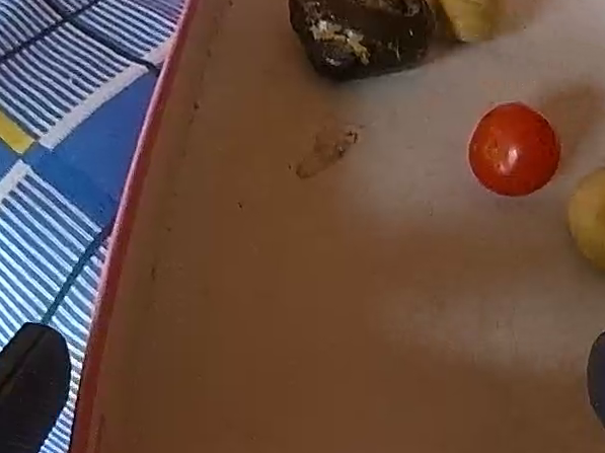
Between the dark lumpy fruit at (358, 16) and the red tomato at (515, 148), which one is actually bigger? the dark lumpy fruit
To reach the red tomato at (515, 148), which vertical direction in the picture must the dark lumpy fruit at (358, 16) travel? down
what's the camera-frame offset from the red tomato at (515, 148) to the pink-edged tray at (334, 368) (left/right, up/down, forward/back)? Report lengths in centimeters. 4.8 centimeters to the left, 5.0 centimeters down, 2.4 centimeters back
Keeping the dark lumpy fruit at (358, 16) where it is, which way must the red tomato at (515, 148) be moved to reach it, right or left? left
